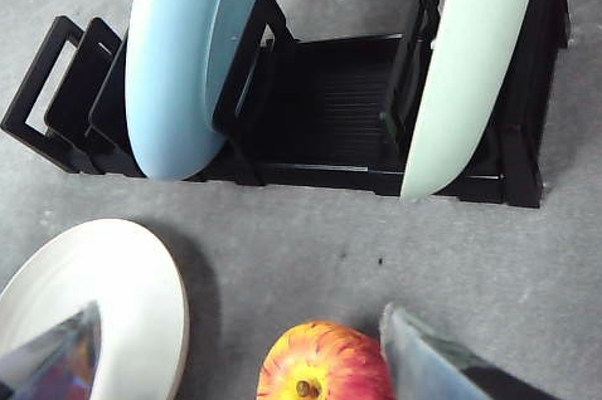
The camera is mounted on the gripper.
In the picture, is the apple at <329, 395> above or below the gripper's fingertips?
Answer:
below
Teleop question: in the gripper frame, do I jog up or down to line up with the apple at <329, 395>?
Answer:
down
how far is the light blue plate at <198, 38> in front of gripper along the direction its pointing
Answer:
183 millimetres
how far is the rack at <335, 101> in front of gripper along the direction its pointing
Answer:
289 millimetres
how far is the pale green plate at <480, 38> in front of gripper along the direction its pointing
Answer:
86 millimetres
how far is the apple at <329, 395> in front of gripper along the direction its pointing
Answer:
92 millimetres
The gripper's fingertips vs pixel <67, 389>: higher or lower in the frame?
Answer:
higher
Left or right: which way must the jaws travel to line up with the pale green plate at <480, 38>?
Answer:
right
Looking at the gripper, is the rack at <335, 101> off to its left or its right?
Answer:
right
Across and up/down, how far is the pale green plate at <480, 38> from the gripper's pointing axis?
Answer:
right by 80 millimetres / up by 58 millimetres
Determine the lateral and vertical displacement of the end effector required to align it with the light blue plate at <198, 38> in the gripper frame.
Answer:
left by 23 millimetres / up by 51 millimetres
